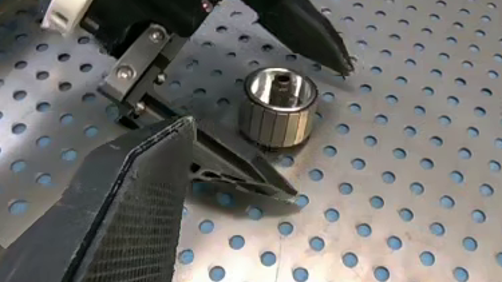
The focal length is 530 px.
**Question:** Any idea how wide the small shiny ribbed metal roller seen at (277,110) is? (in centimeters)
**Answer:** 3.2 cm.

